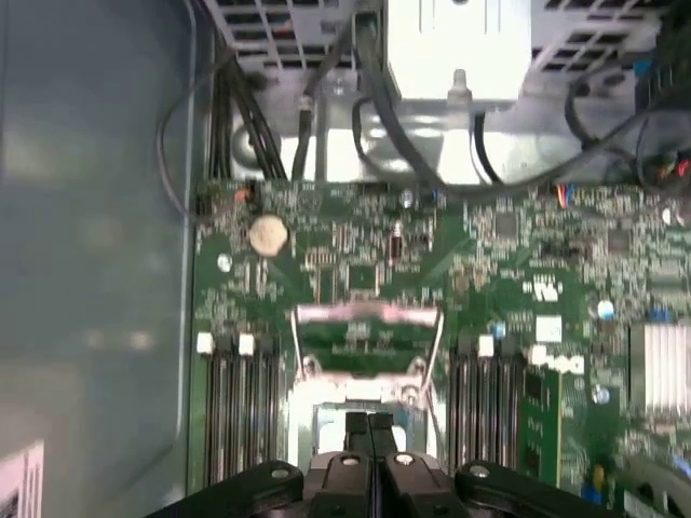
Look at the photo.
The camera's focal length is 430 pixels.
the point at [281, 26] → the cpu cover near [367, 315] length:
5.7 inches.
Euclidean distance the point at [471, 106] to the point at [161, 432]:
7.5 inches.
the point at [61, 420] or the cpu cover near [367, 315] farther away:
The cpu cover near [367, 315].
